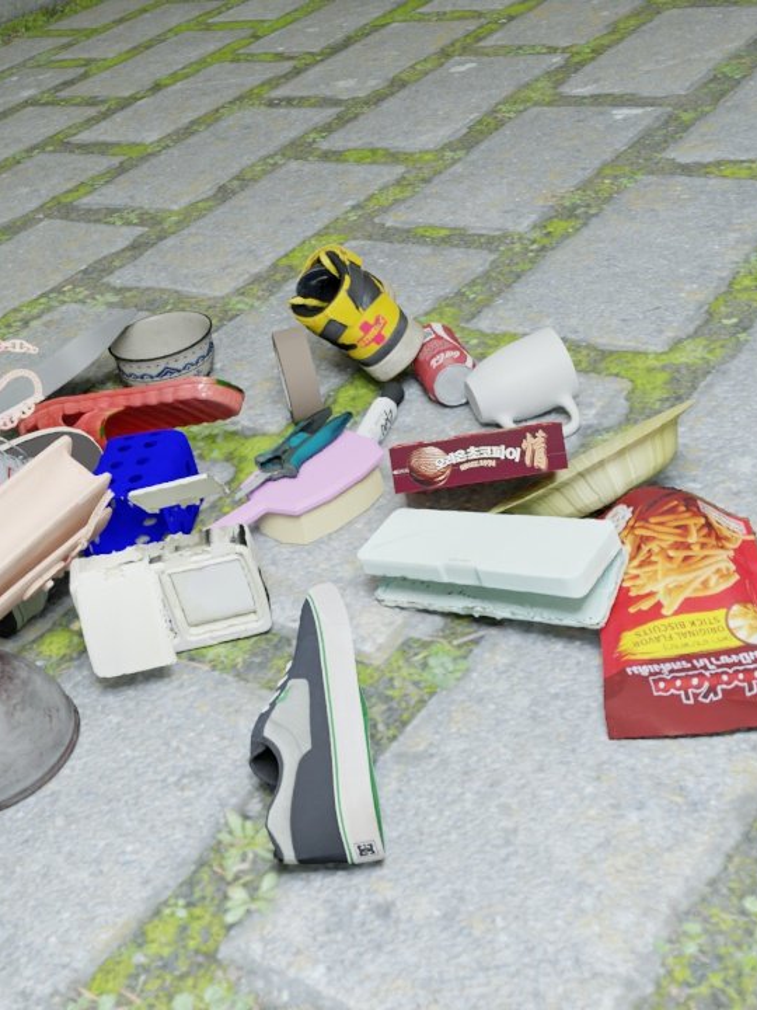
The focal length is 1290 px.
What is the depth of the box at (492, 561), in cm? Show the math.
Edge pixels: (359, 559), (622, 576)
Physical size parallel to the image plane ≈ 19.4 cm
Size in pixels = √((622 − 359)² + (576 − 559)²) = 264 px
Distance from the camera = focal length × physical size / size in pixels = 1290 × 19.4 / 264 = 94.8 cm
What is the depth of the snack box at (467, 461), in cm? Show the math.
Edge pixels: (391, 470), (565, 444)
Physical size parallel to the image plane ≈ 14.5 cm
Size in pixels = √((565 − 391)² + (470 − 444)²) = 176 px
Distance from the camera = focal length × physical size / size in pixels = 1290 × 14.5 / 176 = 106.3 cm
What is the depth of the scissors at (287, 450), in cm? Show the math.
Edge pixels: (237, 500), (347, 412)
Physical size parallel to the image plane ≈ 12.3 cm
Size in pixels = √((347 − 237)² + (500 − 412)²) = 141 px
Distance from the camera = focal length × physical size / size in pixels = 1290 × 12.3 / 141 = 112.5 cm
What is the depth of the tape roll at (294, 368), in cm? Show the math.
Edge pixels: (286, 327), (309, 417)
Physical size parallel to the image plane ≈ 9.1 cm
Size in pixels = √((309 − 286)² + (417 − 327)²) = 93 px
Distance from the camera = focal length × physical size / size in pixels = 1290 × 9.1 / 93 = 126.2 cm
